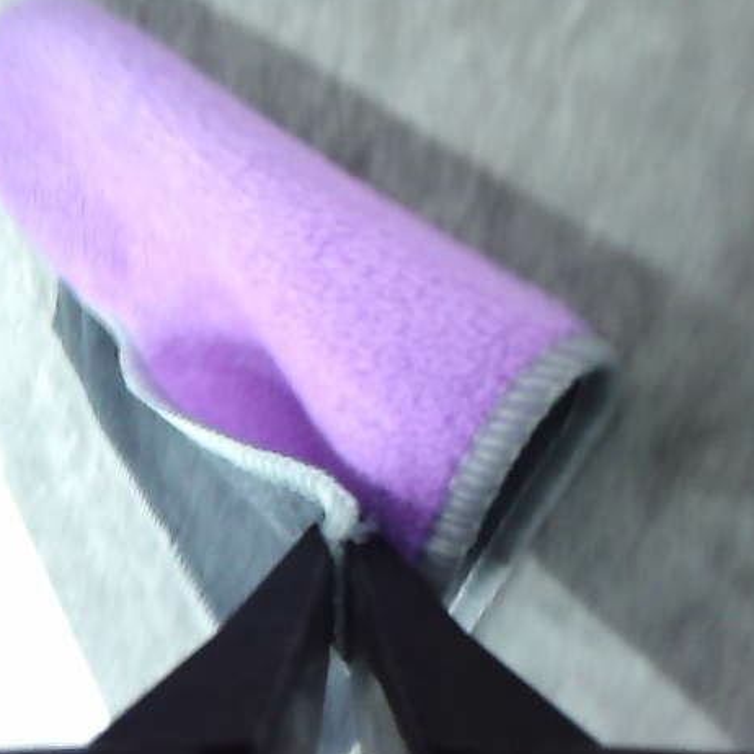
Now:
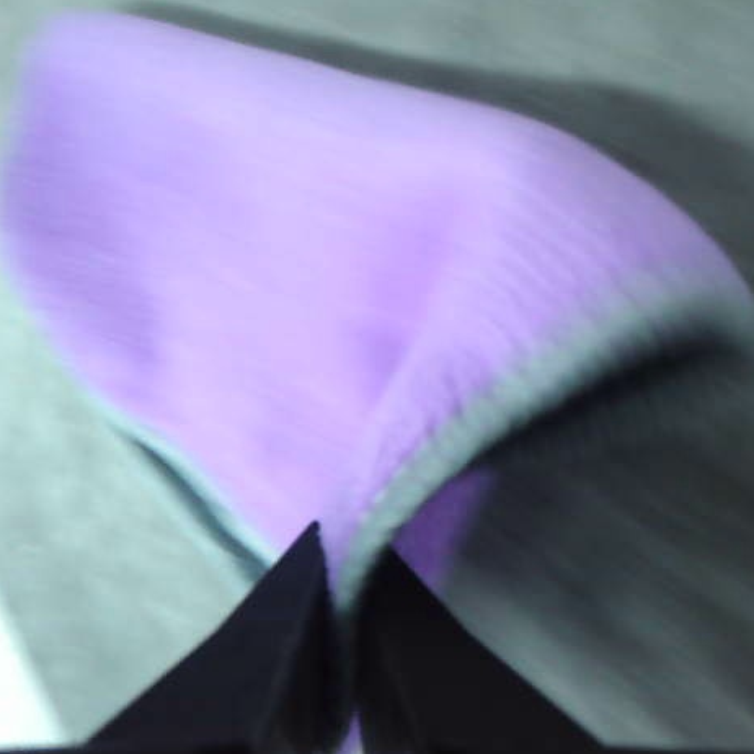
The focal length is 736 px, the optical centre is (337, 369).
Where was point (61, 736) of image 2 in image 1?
[75, 646]
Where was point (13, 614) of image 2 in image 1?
[37, 541]
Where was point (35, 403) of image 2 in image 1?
[40, 368]
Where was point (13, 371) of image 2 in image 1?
[22, 334]
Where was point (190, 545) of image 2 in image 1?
[157, 522]
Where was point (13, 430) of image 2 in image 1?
[26, 386]
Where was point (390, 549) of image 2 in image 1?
on the gripper
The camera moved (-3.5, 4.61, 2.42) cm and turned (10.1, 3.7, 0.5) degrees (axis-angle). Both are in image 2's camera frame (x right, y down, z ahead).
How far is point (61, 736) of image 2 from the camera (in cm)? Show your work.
In image 1: (75, 646)
Lens distortion: small
Without the rotation = (75, 646) rotated by (-10.1, -3.7, -0.5) degrees = (-3, 820)
Shift in y = 820 - 736 = 84 px
Pixels from centre = 820 - 369 = 451 px
Depth = (focal length × move down - pixels from centre × move ahead) / shift = (736 × 4.61 - 451 × 2.42) / 84 = (3392.96 - 1091.42) / 84 = 2301.54 / 84 = 27.4 cm
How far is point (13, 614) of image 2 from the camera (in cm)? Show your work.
In image 1: (37, 541)
Lens distortion: small
Without the rotation = (37, 541) rotated by (-10.1, -3.7, -0.5) degrees = (-38, 696)
Shift in y = 696 - 614 = 82 px
Pixels from centre = 696 - 369 = 327 px
Depth = (focal length × move down - pixels from centre × move ahead) / shift = (736 × 4.61 - 327 × 2.42) / 82 = (3392.96 - 791.34) / 82 = 2601.62 / 82 = 31.7 cm
